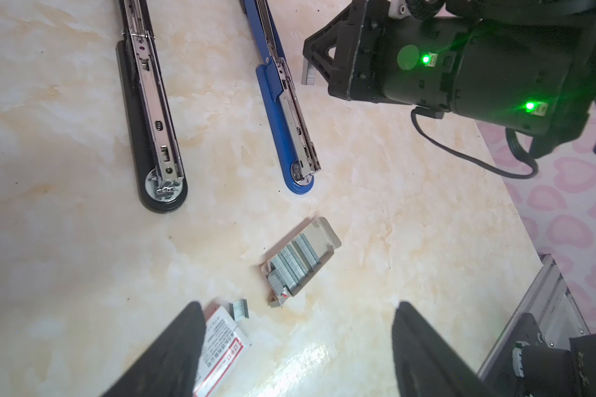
Does the TCP fall short of the blue stapler at pixel x=297, y=157 after 10 centimeters along its heading?
(a) Yes (b) No
(a) Yes
